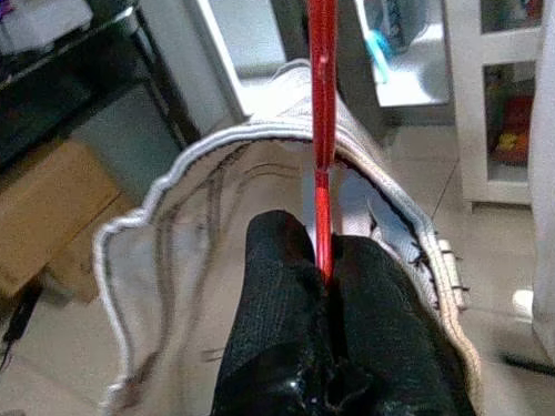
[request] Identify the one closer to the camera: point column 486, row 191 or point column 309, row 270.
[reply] point column 309, row 270
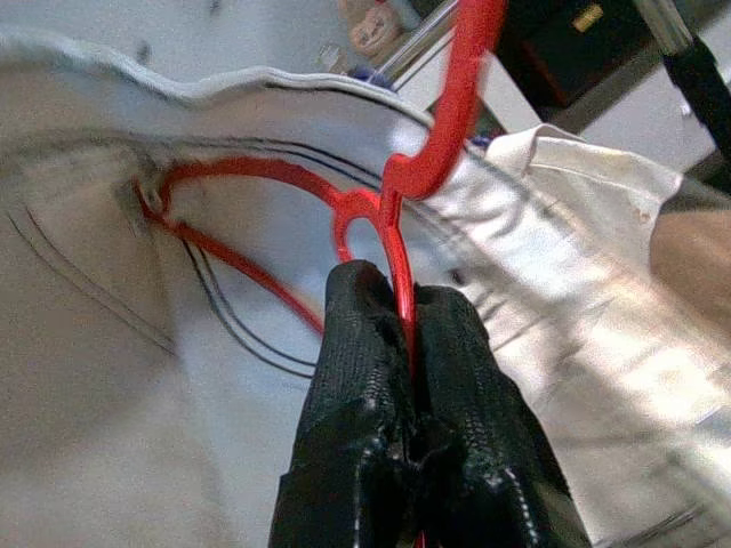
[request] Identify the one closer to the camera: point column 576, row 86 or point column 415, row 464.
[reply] point column 415, row 464
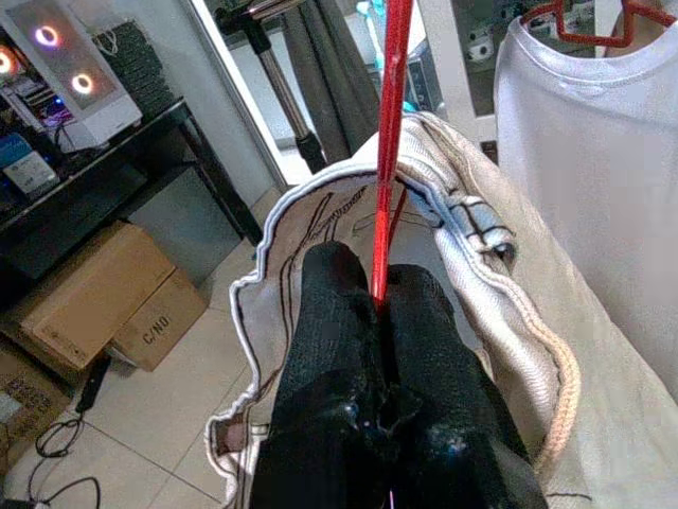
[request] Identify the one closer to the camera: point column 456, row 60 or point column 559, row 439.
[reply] point column 559, row 439
